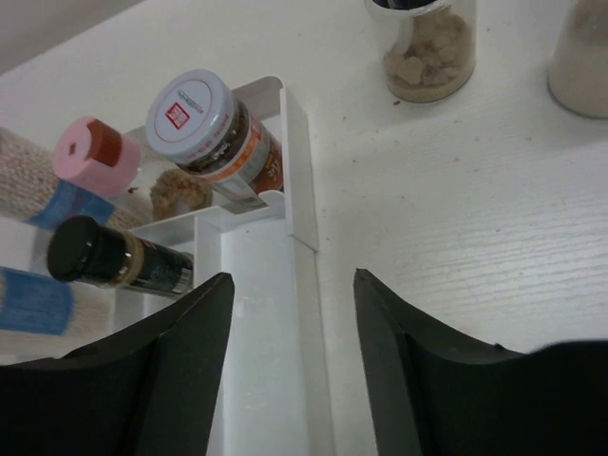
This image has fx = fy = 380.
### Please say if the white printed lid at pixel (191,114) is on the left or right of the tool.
Left

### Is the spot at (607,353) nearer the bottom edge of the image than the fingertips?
Yes

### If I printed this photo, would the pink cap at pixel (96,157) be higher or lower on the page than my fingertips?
Higher

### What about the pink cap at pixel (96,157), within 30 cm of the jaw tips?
Yes

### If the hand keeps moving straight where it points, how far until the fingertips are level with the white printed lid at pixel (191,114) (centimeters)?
Roughly 11.9 cm

